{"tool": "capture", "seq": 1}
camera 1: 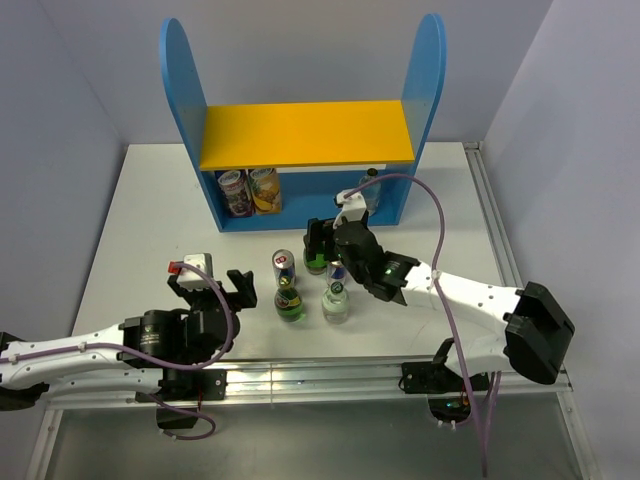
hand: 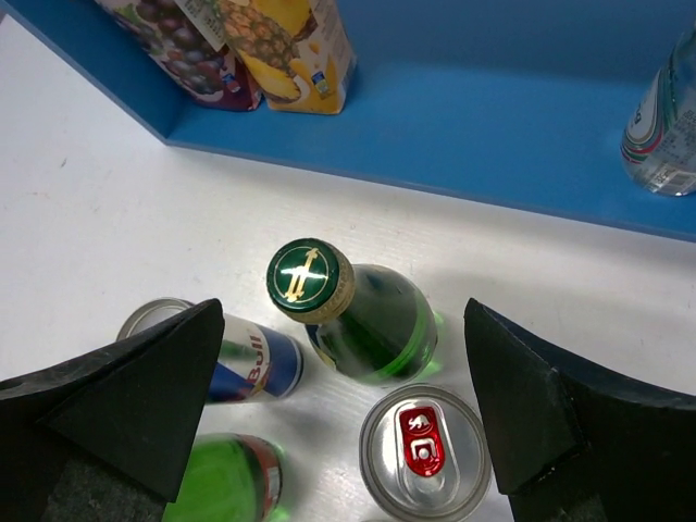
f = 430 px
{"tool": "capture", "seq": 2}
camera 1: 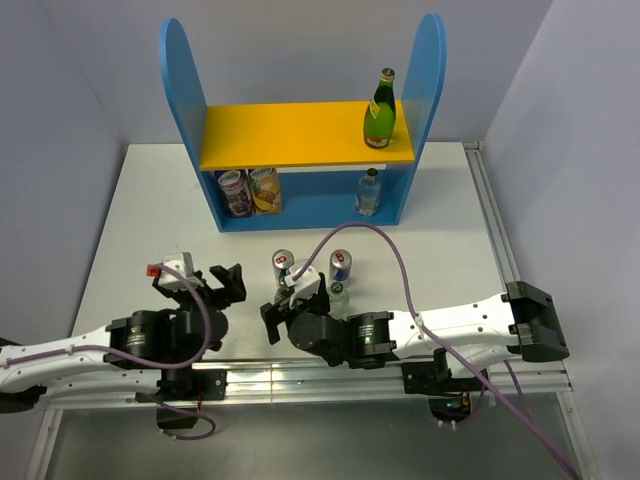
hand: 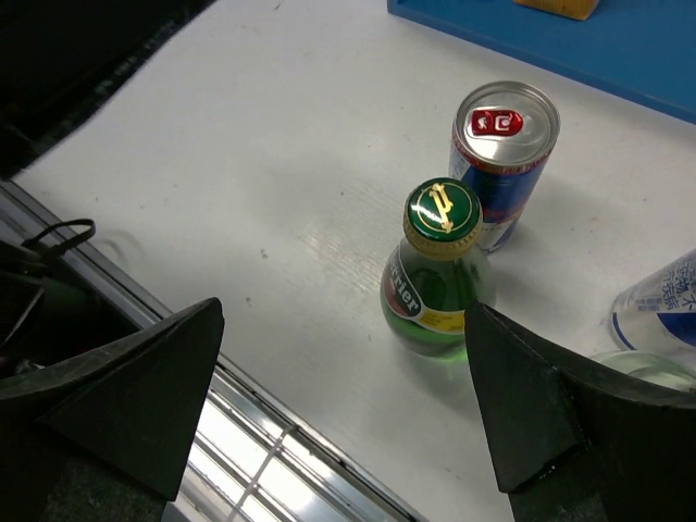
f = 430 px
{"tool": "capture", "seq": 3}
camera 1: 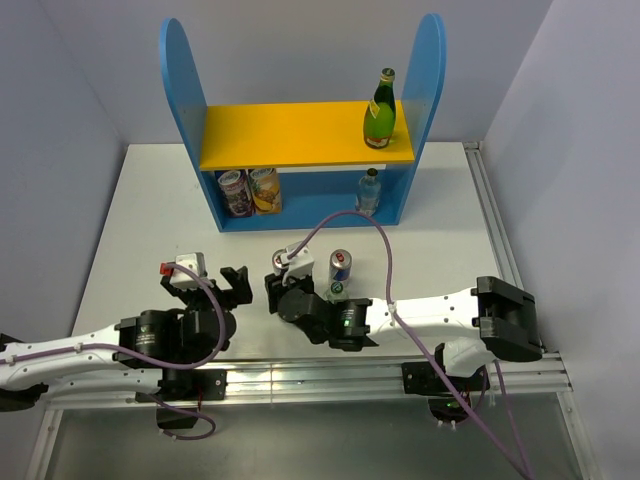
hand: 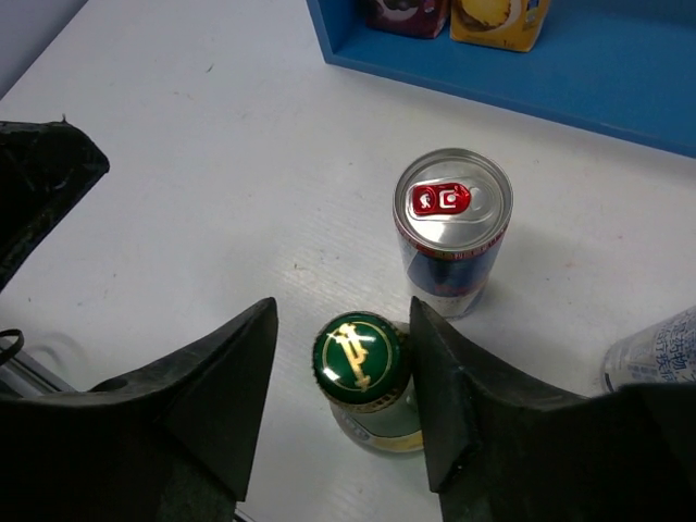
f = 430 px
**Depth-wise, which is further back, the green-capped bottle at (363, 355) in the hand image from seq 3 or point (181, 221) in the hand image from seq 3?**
point (181, 221) in the hand image from seq 3

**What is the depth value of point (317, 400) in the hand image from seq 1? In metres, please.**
0.309 m

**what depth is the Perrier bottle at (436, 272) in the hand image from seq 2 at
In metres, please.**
0.179 m

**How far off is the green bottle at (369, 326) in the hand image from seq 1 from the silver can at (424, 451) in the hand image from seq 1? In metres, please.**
0.052 m

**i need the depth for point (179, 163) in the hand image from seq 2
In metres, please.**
0.407 m

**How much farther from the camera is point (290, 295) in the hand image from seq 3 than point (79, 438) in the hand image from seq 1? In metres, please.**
0.253 m

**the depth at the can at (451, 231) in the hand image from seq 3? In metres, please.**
0.183 m

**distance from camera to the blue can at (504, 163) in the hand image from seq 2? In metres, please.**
0.209 m

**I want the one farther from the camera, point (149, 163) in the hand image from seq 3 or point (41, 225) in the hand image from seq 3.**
point (149, 163) in the hand image from seq 3

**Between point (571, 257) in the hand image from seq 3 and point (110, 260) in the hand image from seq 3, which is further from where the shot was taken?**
point (110, 260) in the hand image from seq 3

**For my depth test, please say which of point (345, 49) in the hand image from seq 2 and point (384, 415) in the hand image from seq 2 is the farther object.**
point (345, 49) in the hand image from seq 2

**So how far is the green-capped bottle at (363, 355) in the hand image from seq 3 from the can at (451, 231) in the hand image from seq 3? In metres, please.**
0.088 m

